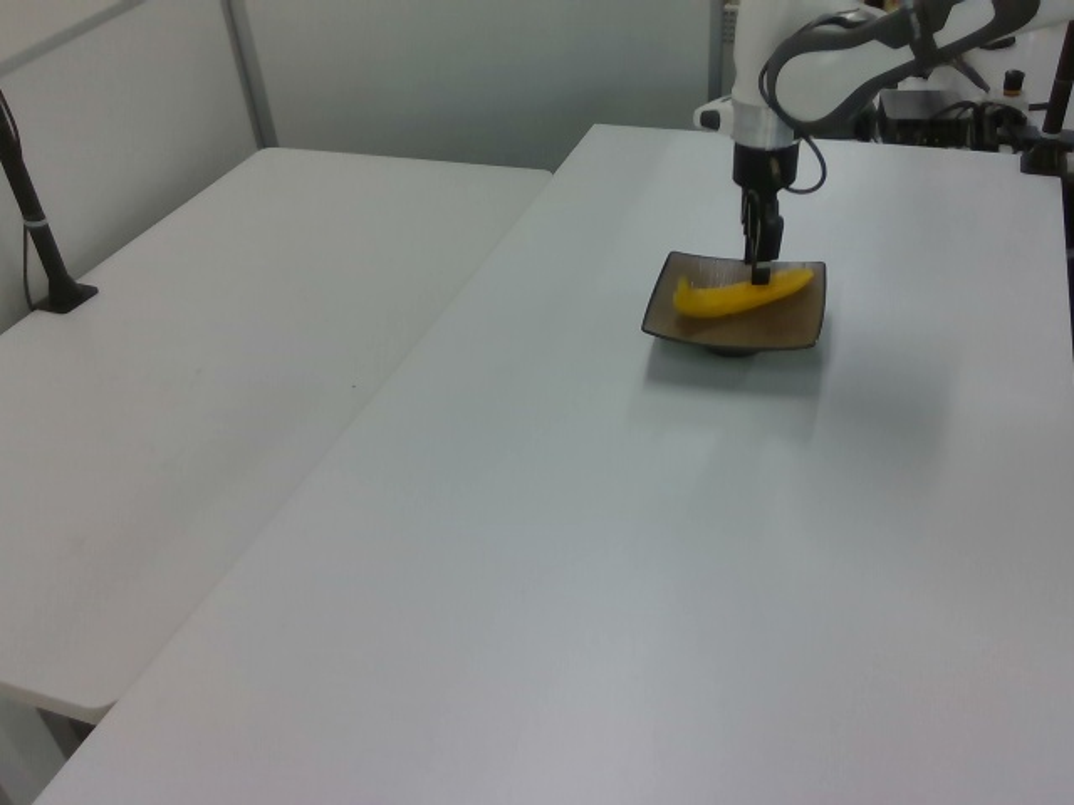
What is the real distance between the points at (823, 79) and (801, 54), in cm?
3.4
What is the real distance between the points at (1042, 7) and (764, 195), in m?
0.362
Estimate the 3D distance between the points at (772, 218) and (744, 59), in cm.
18.3
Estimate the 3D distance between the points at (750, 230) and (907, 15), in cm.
33.8
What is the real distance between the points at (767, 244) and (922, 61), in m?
0.300
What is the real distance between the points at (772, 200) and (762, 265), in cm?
8.7
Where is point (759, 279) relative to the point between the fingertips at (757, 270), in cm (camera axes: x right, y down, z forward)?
-0.6, 1.5, -3.7
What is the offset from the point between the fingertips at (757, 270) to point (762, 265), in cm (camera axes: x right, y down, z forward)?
-0.4, 0.0, -4.5
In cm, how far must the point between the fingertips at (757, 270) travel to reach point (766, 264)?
4.7
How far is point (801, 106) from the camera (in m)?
1.019
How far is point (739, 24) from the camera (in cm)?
111.5
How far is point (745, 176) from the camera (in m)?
1.201
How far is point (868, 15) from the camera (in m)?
1.062
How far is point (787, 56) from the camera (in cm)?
101.5
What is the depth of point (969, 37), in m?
0.930
